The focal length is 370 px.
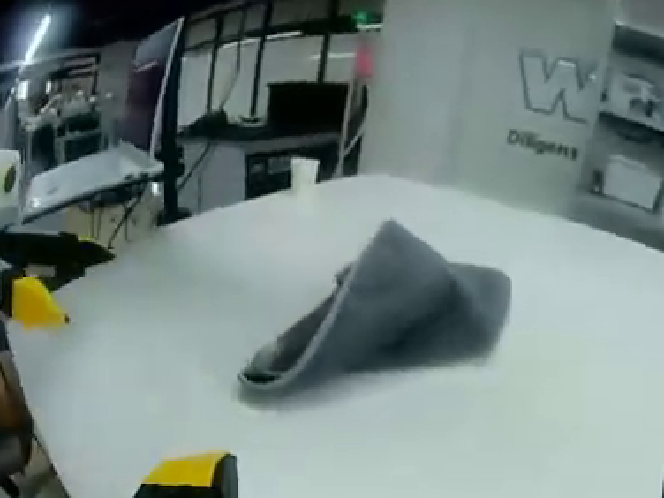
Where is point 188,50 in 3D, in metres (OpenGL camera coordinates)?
(-2.319, 2.904, -4.694)

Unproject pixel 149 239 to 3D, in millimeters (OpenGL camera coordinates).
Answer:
(-347, 27, -641)

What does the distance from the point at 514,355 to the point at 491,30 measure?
2.76 metres

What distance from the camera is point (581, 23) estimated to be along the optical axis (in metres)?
1.89

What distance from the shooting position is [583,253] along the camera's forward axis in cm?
69.2

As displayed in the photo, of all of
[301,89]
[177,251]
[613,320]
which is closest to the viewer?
[613,320]

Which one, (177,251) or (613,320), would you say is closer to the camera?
(613,320)

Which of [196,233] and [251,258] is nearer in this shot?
[251,258]

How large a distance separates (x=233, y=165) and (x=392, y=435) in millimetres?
2228

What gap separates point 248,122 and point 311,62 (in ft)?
3.56

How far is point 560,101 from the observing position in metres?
2.15

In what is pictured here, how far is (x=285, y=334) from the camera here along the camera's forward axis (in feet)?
1.14

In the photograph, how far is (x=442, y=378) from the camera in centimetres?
32.8

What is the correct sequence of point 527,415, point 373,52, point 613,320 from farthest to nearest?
point 373,52 > point 613,320 > point 527,415

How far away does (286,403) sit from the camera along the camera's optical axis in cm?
29.8

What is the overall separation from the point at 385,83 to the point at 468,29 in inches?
30.23

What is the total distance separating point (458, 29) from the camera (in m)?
2.33

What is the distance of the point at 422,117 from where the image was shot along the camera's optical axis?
2.64 meters

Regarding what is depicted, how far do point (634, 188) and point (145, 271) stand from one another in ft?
8.07

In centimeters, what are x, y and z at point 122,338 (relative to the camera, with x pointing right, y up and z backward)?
(-24.6, -8.8, -37.0)

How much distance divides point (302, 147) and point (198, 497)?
8.714 feet

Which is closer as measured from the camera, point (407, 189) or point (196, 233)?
point (196, 233)

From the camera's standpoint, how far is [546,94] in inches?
86.54
